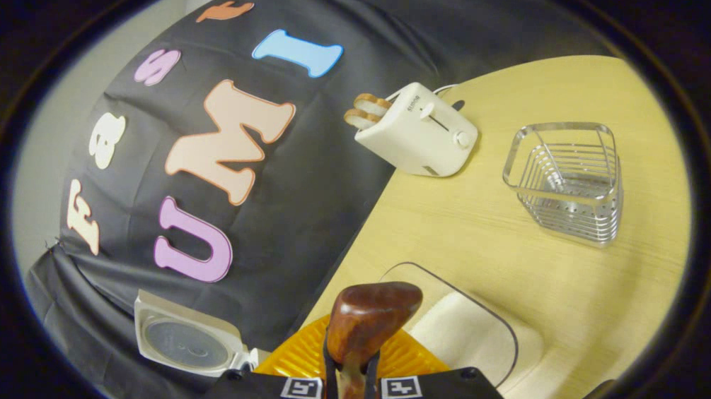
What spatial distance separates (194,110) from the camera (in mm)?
508

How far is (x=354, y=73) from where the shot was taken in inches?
23.22

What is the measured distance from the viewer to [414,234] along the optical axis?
1.291 feet

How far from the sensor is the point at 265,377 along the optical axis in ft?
0.171

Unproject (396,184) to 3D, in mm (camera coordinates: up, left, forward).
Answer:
(44, -105, 572)

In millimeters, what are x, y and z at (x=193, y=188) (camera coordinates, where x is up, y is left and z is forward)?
(51, 458, 523)

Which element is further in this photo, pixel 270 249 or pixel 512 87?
pixel 270 249

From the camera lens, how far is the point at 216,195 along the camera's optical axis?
546 mm

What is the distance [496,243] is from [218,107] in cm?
74.9

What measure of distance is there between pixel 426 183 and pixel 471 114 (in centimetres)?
22.0

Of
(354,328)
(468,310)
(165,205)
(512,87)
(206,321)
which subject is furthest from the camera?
(165,205)

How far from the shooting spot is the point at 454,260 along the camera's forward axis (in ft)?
0.924

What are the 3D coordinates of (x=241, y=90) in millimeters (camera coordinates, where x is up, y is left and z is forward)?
(386, 335, 543)

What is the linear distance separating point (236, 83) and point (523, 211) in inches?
30.41

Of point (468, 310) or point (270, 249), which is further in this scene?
point (270, 249)

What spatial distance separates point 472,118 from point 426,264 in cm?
36.4

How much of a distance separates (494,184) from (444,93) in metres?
0.493

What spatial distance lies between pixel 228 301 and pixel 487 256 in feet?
2.404

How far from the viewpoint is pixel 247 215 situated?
0.581 metres

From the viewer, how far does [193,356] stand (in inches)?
9.75

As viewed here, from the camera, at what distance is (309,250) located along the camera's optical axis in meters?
0.638

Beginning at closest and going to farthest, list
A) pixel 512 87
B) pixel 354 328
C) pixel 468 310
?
pixel 354 328
pixel 468 310
pixel 512 87

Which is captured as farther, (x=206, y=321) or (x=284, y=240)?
(x=284, y=240)
